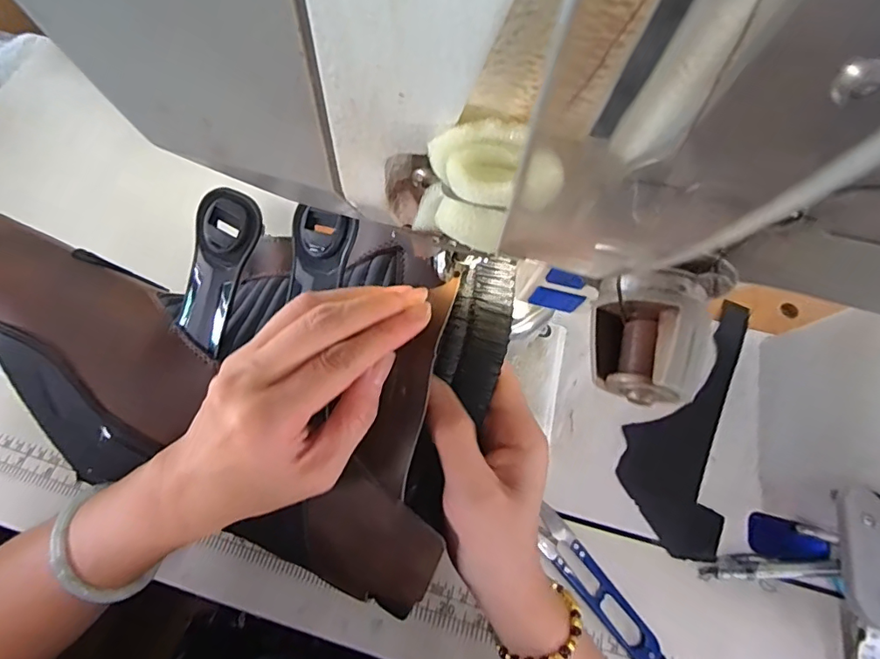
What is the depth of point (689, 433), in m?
0.39
